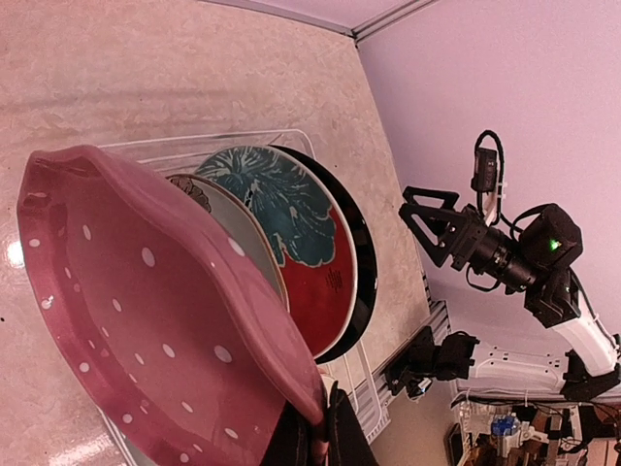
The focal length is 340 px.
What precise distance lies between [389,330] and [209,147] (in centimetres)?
48.0

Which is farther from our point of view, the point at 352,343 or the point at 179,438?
the point at 352,343

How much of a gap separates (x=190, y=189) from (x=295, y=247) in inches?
4.06

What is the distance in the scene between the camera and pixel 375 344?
2.041ft

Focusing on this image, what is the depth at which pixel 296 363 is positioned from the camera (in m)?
0.075

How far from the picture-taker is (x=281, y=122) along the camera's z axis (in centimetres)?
53.3

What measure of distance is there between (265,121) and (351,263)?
334 mm

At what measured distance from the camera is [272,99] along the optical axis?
0.526m

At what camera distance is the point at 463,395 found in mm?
835

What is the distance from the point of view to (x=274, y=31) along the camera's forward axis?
553 mm

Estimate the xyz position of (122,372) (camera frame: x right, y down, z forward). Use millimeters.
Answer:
(-108, 79, 165)

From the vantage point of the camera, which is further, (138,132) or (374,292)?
(138,132)

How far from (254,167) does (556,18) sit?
0.698 m

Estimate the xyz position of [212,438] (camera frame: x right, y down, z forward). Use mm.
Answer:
(-51, 105, 150)

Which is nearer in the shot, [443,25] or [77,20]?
[77,20]

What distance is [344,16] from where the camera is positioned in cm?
68.5

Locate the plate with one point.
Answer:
(147, 321)

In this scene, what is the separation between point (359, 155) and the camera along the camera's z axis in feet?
2.193
